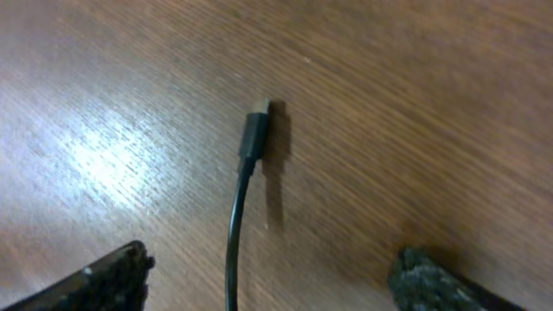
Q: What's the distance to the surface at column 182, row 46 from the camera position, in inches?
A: 5.3 in or so.
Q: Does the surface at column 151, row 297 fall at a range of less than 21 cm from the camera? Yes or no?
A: yes
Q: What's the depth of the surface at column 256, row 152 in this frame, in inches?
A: It's about 4.4 in away.
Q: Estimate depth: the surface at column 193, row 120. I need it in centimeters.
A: Close to 12.9 cm.
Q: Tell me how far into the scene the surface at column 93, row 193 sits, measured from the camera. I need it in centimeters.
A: Roughly 14.6 cm from the viewpoint.
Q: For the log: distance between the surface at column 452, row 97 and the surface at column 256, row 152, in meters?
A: Roughly 0.072 m in a straight line.
